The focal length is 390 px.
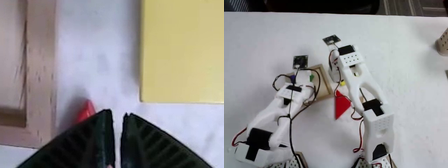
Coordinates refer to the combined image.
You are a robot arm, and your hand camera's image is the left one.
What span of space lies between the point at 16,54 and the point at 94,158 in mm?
58

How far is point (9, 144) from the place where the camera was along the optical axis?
0.531 ft

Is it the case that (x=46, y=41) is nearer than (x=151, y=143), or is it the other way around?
(x=151, y=143)

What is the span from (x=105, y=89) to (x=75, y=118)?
0.72 inches

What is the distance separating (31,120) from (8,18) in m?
0.040

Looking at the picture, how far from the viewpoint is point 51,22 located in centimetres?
14.0

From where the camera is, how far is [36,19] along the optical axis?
0.141 m

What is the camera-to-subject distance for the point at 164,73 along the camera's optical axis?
0.143 meters

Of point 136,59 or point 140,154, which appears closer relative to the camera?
point 140,154

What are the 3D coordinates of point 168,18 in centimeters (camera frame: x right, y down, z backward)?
(2.0, -2.3, -13.5)

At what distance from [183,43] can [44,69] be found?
0.052m

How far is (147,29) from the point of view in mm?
137

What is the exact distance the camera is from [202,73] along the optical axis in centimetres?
14.2

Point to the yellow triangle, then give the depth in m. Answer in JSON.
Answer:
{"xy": [199, 47], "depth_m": 0.138}

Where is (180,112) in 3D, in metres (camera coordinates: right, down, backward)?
(0.028, 0.012, -0.160)

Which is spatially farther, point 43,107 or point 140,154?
point 43,107

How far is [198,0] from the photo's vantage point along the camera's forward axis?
0.132m

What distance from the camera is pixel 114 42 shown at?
150 mm
